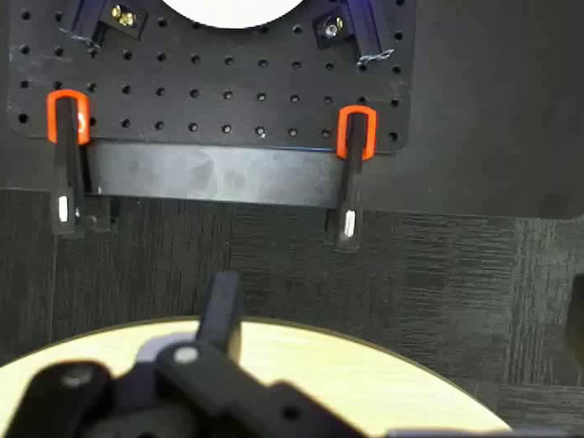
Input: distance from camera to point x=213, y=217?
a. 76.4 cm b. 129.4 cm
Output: b. 129.4 cm
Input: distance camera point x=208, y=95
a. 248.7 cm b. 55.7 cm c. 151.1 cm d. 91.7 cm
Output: b. 55.7 cm
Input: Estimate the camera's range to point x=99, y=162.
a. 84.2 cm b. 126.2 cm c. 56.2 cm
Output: c. 56.2 cm
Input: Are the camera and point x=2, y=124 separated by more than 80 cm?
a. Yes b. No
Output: b. No
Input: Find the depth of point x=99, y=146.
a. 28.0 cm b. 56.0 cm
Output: b. 56.0 cm
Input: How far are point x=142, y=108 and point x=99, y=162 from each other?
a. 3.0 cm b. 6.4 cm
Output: b. 6.4 cm
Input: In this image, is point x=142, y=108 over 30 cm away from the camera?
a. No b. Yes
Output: b. Yes
